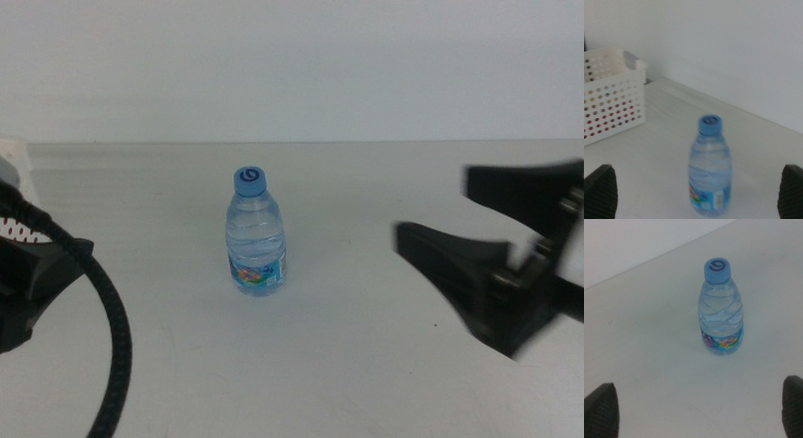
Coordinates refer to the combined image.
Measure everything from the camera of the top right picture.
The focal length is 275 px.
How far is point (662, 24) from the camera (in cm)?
80.2
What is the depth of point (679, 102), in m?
0.741
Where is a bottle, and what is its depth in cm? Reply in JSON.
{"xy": [710, 167], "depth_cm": 36.5}
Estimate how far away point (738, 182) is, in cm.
47.8
